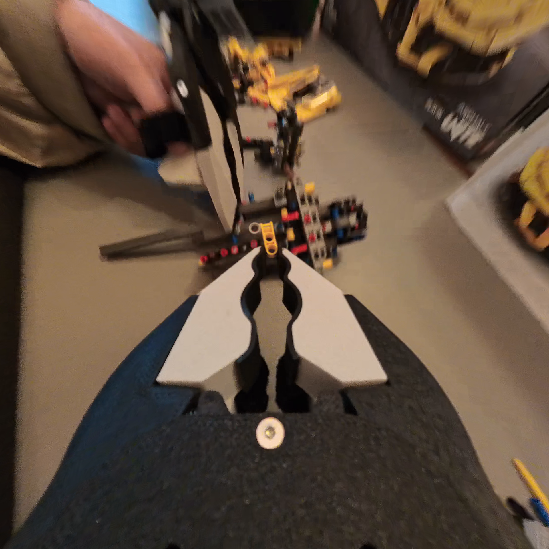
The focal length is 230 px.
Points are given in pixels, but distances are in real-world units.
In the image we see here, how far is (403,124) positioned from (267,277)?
32.6 centimetres

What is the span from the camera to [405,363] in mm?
68

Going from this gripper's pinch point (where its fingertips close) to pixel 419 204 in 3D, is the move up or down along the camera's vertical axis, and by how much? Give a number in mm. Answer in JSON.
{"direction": "up", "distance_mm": 70}

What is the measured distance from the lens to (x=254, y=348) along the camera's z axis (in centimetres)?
7.4

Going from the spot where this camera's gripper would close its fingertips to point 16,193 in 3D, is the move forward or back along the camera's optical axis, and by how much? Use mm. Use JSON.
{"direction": "forward", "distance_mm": 62}

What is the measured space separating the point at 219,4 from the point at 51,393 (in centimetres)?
30.1

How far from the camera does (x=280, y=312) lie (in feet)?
0.674

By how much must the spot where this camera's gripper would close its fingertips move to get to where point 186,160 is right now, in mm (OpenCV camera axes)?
(-71, -77, 35)

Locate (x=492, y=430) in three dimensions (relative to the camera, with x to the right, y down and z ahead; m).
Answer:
(0.174, 0.125, 0.184)

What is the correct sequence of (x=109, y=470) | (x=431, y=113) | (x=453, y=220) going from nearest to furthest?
(x=109, y=470), (x=453, y=220), (x=431, y=113)

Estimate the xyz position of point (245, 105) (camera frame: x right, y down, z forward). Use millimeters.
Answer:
(-40, -236, 321)

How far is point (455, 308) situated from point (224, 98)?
0.952 ft

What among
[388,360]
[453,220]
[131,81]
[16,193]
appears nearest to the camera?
[388,360]

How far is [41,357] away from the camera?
6.67 inches

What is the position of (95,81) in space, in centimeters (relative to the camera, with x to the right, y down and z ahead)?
(-14.0, -15.2, 18.1)

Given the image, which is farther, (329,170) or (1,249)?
(329,170)

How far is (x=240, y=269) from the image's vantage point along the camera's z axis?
0.364 feet

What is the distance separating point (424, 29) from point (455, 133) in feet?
0.457

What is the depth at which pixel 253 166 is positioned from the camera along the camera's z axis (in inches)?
10.84

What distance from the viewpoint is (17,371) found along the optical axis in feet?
0.537

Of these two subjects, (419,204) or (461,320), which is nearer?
(461,320)

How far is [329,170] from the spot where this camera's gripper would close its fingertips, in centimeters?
19.0

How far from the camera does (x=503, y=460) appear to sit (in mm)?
176

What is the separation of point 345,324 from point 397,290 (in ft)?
0.577

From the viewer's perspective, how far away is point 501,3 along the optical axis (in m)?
0.241

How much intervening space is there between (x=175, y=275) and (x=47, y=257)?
0.110m

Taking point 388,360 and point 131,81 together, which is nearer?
point 388,360
